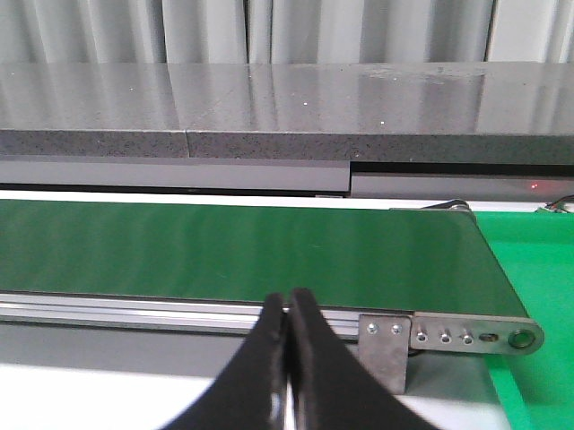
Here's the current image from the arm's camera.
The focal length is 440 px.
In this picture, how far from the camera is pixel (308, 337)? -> 0.09 m
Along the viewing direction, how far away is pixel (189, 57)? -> 1.21 m
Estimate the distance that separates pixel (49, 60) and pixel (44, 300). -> 1.13 m
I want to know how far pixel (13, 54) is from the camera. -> 1.27 m
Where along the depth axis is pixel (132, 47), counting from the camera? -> 1.23 m
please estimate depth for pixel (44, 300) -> 0.32 m
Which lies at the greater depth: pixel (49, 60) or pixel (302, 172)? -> Pixel (49, 60)
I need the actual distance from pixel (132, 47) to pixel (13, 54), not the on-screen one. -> 0.36 m
